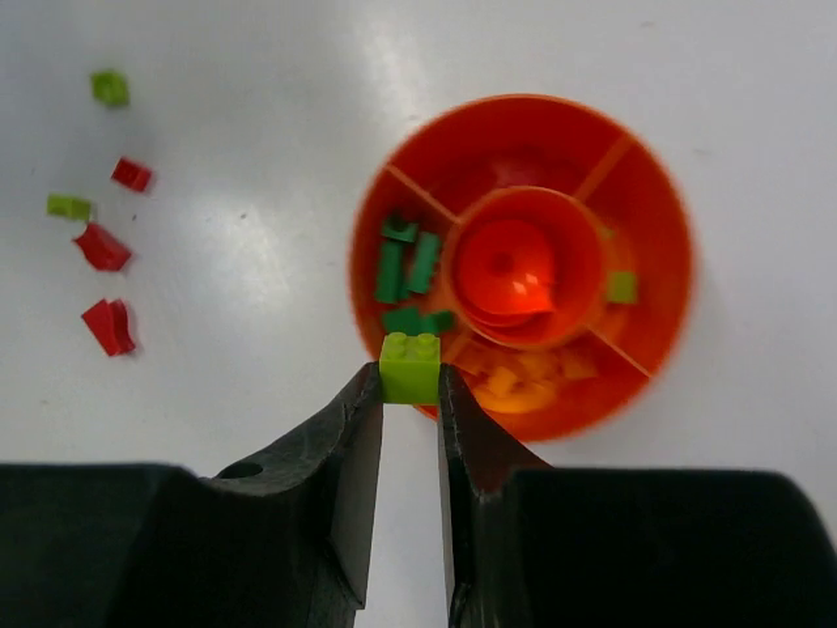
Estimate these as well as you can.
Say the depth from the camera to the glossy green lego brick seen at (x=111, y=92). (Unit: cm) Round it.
Looks like 31 cm.
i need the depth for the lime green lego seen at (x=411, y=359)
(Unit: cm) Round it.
Around 14 cm.
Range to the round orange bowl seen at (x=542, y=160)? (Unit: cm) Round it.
That's 26 cm.
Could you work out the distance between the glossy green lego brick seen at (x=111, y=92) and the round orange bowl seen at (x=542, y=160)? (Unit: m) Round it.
Somewhere around 0.27 m.
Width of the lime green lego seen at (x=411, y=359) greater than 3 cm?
No.
